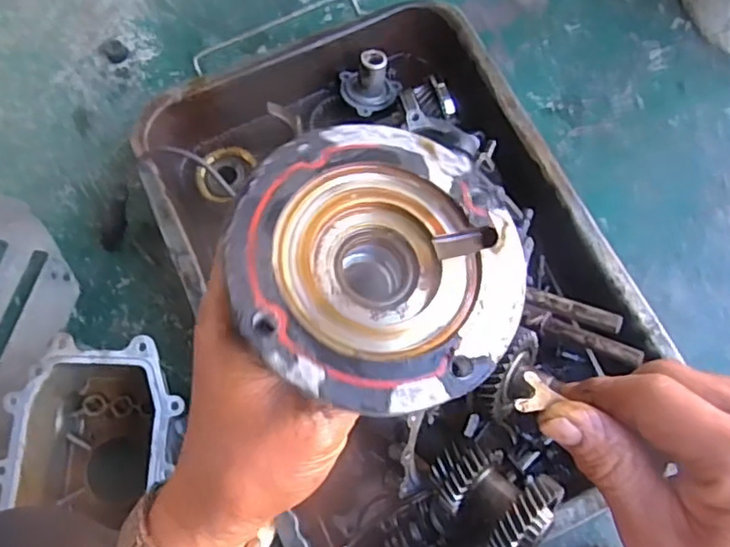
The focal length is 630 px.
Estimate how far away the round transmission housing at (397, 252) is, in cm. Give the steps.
Endpoints: (223, 250), (532, 250)
Real size ≈ 12.6 cm
Size in pixels = 532 - 223 = 309 px
Depth = focal length · real size / size in pixels = 630 · 12.6 / 309 = 25.7 cm
